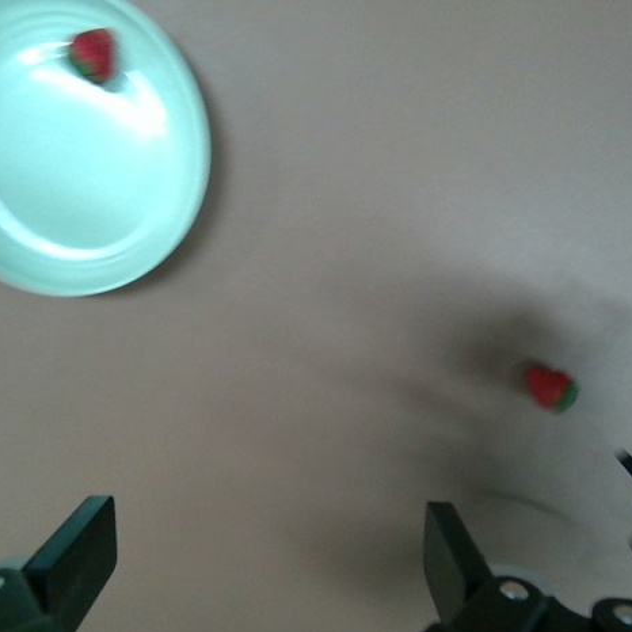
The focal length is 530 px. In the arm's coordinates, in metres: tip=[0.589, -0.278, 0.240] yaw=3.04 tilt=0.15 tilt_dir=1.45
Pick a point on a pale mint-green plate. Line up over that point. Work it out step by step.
Pale mint-green plate: pixel (63, 182)
Spot straight below the gripper: (291, 337)
Error right in the image ≈ -0.159 m
Error up in the image ≈ 0.118 m
Image right, in the arm's axes = (cos(yaw), sin(yaw)) = (cos(3.04), sin(3.04)) = (-0.995, 0.101)
Image up, in the arm's axes = (-sin(yaw), cos(yaw)) = (-0.101, -0.995)
Move = error right × image right + error up × image up = -0.159 × (-0.995, 0.101) + 0.118 × (-0.101, -0.995) = (0.146, -0.133) m
Target = tip + move = (0.589, -0.278) + (0.146, -0.133) = (0.735, -0.411) m
Length of the move = √(0.146² + (-0.133)²) = 0.197 m
Lined up to begin with (within 0.02 m)? 0.197 ≥ 0.02, so no
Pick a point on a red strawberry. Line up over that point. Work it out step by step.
Red strawberry: pixel (92, 48)
Spot straight below the gripper: (291, 337)
Error right in the image ≈ -0.120 m
Error up in the image ≈ 0.198 m
Image right, in the arm's axes = (cos(yaw), sin(yaw)) = (cos(3.04), sin(3.04)) = (-0.995, 0.101)
Image up, in the arm's axes = (-sin(yaw), cos(yaw)) = (-0.101, -0.995)
Move = error right × image right + error up × image up = -0.120 × (-0.995, 0.101) + 0.198 × (-0.101, -0.995) = (0.099, -0.209) m
Target = tip + move = (0.589, -0.278) + (0.099, -0.209) = (0.688, -0.487) m
Length of the move = √(0.099² + (-0.209)²) = 0.231 m
Lined up to begin with (within 0.02 m)? 0.231 ≥ 0.02, so no
